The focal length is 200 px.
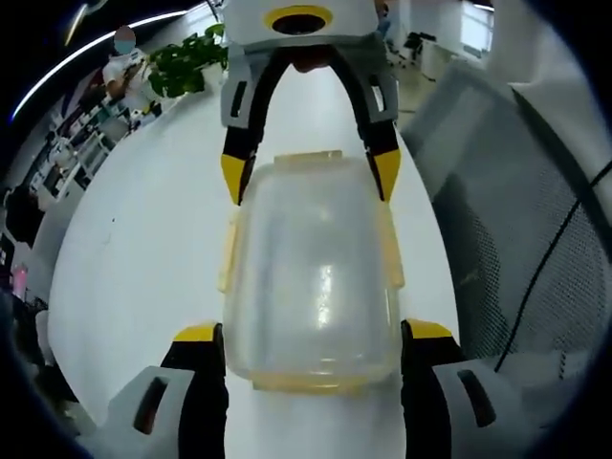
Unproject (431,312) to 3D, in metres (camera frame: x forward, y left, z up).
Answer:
(0.160, -0.117, -0.079)

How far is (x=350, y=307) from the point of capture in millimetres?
148

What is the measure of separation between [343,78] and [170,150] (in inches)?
17.81

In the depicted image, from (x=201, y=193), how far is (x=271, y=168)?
0.488ft

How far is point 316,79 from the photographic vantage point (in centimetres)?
46.1

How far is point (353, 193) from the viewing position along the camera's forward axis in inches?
7.35

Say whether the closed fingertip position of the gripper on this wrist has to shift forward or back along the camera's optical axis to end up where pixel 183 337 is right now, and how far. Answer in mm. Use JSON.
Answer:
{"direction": "back", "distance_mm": 47}

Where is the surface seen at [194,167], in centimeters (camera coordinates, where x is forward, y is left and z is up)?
(31.1, 21.1, 11.4)

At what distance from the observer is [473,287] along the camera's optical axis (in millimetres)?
163

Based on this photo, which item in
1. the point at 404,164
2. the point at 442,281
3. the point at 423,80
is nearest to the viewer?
the point at 442,281

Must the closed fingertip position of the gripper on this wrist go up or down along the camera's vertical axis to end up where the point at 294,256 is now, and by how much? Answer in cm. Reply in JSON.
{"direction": "up", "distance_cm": 2.8}

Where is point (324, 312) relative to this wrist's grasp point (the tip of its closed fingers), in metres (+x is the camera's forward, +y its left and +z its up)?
(0.024, -0.013, -0.013)

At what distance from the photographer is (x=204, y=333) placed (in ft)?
0.28

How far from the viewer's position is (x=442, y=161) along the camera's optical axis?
233 millimetres

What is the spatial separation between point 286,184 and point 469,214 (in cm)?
21.7

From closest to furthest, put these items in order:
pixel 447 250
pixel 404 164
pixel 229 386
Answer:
pixel 229 386
pixel 447 250
pixel 404 164

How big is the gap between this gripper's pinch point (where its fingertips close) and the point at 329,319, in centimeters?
3.2

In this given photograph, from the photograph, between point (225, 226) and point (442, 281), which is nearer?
point (442, 281)

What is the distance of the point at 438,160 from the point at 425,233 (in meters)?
0.13

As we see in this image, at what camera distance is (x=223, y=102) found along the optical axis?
11.4 centimetres

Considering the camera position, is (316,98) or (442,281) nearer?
(442,281)

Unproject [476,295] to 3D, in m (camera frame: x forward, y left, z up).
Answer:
(0.156, -0.179, -0.070)

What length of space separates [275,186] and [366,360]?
174 millimetres

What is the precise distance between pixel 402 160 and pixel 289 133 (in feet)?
0.63

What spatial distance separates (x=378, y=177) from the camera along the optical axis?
0.489 ft

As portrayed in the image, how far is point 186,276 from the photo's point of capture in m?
0.21

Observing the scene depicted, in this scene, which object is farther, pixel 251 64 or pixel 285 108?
pixel 285 108
